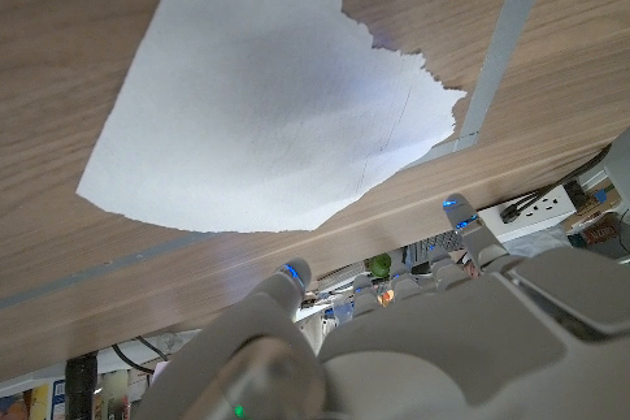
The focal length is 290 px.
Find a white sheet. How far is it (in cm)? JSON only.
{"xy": [272, 116], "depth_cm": 16.5}
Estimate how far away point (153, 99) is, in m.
0.14
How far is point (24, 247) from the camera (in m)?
0.20
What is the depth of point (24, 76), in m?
0.11
